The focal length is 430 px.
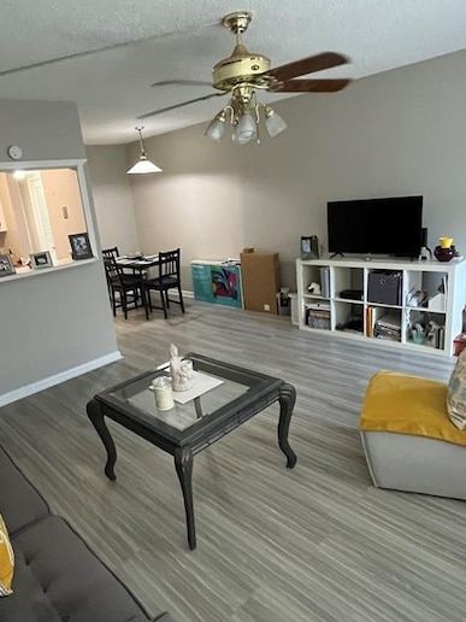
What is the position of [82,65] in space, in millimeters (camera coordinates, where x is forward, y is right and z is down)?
(2672, -982, -1582)

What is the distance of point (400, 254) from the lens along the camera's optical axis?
413cm

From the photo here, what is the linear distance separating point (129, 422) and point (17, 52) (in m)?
2.13

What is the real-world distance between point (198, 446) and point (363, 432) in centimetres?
87

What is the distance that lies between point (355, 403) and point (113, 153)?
5.36 metres

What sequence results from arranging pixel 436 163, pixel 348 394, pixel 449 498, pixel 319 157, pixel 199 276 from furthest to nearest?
pixel 199 276
pixel 319 157
pixel 436 163
pixel 348 394
pixel 449 498

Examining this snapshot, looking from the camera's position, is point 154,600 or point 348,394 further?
point 348,394

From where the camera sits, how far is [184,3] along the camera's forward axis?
1985 mm

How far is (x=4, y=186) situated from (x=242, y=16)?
2920 mm

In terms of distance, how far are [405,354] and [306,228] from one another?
72.9 inches

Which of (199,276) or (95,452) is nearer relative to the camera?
(95,452)

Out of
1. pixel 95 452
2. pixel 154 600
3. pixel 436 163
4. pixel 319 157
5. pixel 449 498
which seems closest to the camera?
pixel 154 600

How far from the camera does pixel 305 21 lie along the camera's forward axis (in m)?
2.46

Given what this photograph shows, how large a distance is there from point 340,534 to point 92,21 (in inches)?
107

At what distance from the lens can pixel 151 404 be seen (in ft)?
7.58

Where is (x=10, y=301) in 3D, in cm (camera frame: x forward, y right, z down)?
(346, -191, -8)

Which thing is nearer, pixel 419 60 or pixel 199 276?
pixel 419 60

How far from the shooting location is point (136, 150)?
663 cm

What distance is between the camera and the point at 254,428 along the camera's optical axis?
2927 mm

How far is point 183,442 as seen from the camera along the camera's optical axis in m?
1.89

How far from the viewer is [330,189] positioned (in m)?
4.69

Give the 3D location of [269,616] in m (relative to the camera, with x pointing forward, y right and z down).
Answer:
(1.66, 0.13, 1.18)

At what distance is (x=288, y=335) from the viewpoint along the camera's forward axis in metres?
4.66
